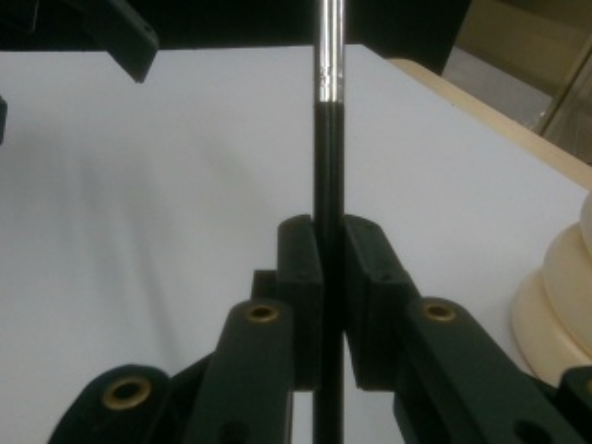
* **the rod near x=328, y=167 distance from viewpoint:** 3 inches
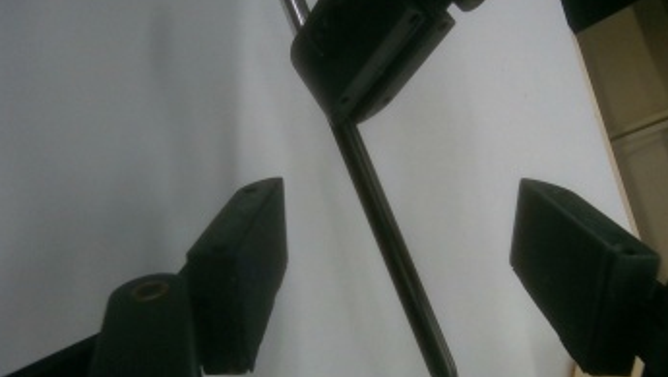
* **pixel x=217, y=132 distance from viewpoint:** 6 inches
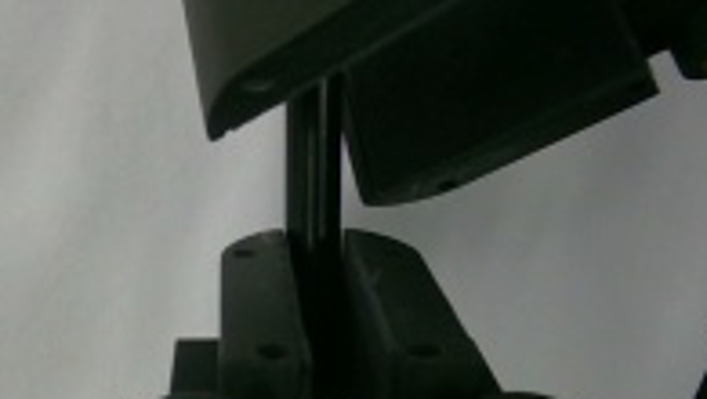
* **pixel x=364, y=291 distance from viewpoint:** 3 inches
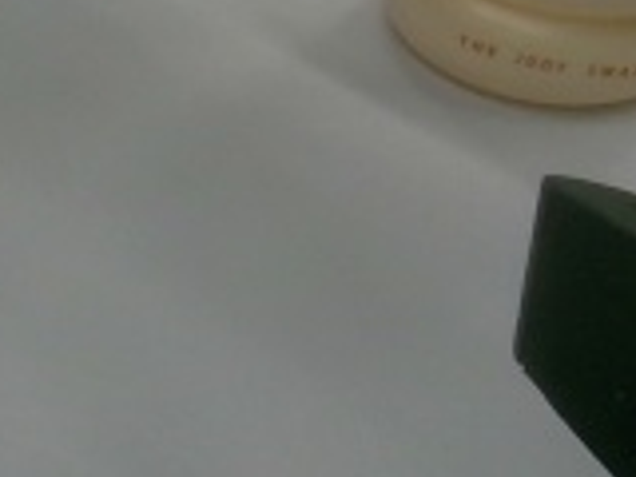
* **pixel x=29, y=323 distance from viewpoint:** 8 inches
